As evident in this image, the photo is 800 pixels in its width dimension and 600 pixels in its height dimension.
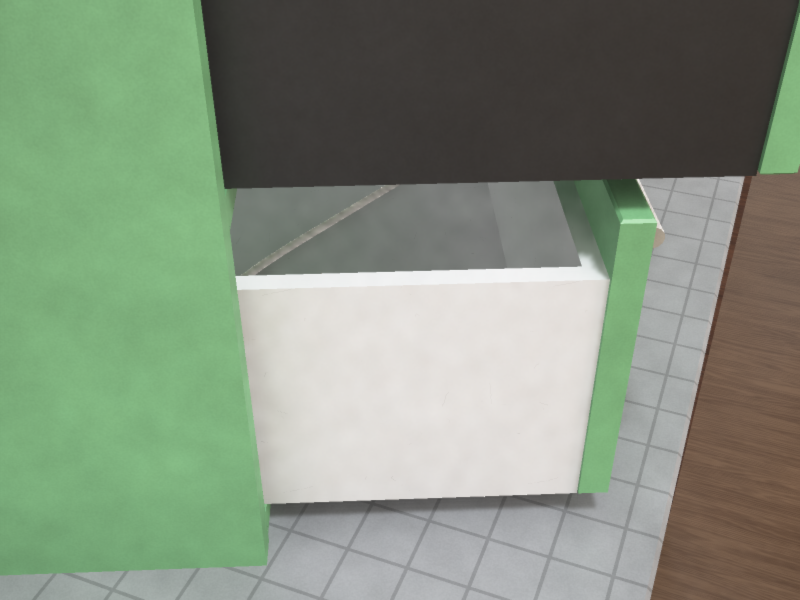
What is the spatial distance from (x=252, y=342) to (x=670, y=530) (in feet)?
3.761

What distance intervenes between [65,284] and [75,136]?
5.2 cm

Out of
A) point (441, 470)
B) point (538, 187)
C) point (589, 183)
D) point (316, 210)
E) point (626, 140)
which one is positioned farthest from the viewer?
point (316, 210)

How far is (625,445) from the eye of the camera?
0.435 m

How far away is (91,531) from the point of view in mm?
367

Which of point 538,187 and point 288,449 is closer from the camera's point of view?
point 288,449

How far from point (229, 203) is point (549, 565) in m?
0.190

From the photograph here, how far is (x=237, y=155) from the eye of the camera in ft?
0.978

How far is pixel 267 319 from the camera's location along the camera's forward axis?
33.6cm

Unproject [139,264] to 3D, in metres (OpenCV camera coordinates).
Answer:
(-0.079, -0.011, 0.296)

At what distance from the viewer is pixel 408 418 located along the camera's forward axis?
367mm

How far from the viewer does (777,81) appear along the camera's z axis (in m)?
0.291

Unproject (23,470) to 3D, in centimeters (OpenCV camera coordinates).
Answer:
(-13.3, 6.0, 34.6)

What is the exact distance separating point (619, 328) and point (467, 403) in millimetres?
63

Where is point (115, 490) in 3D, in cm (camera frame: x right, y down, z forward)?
(-10.3, 6.9, 35.4)

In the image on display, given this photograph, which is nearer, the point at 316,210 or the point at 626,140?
the point at 626,140

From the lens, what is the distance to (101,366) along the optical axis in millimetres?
319

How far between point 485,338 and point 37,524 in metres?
0.180

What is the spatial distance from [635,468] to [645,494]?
0.049 ft

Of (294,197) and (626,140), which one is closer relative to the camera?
(626,140)

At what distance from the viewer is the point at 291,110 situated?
0.951ft

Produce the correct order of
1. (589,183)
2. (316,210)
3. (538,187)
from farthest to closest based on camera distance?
1. (316,210)
2. (538,187)
3. (589,183)

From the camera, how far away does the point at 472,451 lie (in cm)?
37.9
